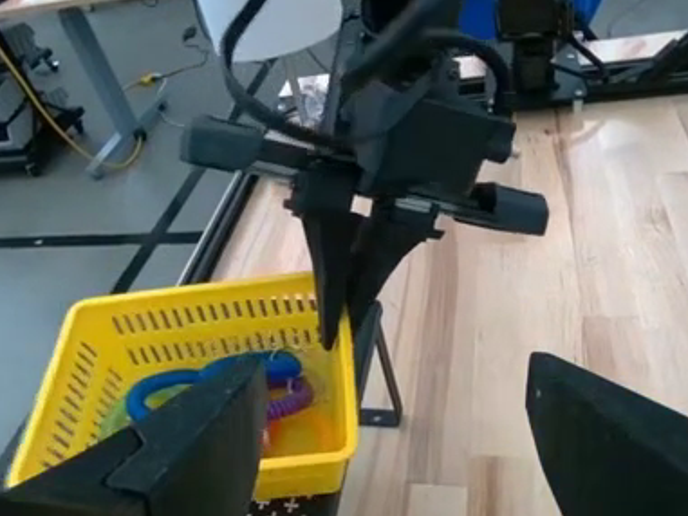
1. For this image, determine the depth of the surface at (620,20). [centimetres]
Depth: 262.4cm.
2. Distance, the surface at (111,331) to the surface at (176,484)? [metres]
Roughly 0.349m in a straight line.
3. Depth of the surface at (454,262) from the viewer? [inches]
23.4in, roughly.
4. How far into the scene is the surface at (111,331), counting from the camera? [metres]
It's roughly 0.385m from the lens.
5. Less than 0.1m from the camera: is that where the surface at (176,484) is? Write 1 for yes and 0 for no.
1
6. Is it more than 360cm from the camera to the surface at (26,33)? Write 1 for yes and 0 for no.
0
